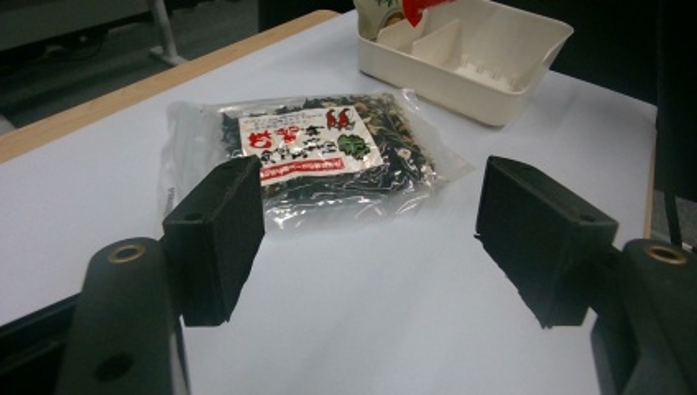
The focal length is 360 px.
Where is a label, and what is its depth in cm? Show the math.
Location: (316, 142)
Edges: (244, 152), (368, 134)
Size in pixels = sqrt((368 - 244)**2 + (152 - 134)**2) = 125 px
Physical size ~ 11.6 cm
Distance = focal length * physical size / size in pixels = 360 * 11.6 / 125 = 33.4 cm
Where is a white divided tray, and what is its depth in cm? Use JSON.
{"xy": [472, 58], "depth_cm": 50.9}
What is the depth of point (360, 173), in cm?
31.4
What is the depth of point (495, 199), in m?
0.098
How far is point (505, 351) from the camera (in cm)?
23.8
